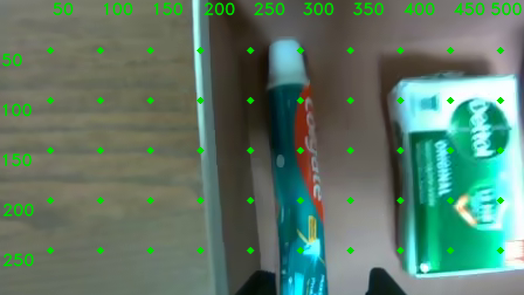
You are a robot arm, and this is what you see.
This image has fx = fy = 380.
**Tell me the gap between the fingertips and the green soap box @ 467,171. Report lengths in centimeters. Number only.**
9.7

